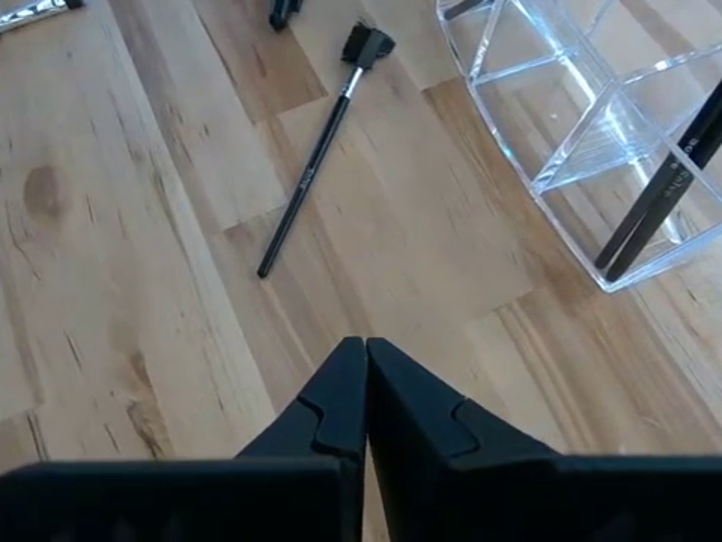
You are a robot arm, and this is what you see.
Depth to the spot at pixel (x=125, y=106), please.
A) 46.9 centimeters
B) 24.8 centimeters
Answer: B) 24.8 centimeters
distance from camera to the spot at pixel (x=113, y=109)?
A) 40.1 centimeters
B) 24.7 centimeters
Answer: B) 24.7 centimeters
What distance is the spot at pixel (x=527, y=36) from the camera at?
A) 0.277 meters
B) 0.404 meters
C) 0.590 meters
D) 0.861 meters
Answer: A) 0.277 meters
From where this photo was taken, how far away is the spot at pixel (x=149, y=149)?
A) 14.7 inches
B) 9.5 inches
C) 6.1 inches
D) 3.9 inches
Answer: B) 9.5 inches
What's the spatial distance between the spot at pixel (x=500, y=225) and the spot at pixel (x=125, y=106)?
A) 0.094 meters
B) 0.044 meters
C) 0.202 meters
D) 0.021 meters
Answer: C) 0.202 meters
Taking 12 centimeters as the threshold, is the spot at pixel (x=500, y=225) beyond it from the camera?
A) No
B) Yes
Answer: B) Yes
